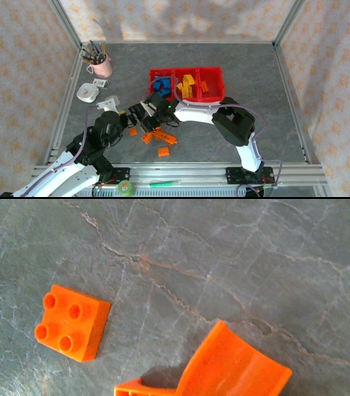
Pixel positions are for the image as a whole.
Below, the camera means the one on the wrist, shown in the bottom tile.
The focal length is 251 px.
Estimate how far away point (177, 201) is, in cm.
12.1
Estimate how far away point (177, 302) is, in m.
0.119
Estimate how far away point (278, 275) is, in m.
0.107
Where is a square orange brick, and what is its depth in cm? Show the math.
Position in the image: (70, 321)
Edges: (62, 354), (80, 293)
Size in the image = √((80 − 62)² + (354 − 293)²) = 64 px
Real size ≈ 3.1 cm
Depth = focal length × real size ÷ size in the image = 251 × 3.1 ÷ 64 = 12.2 cm
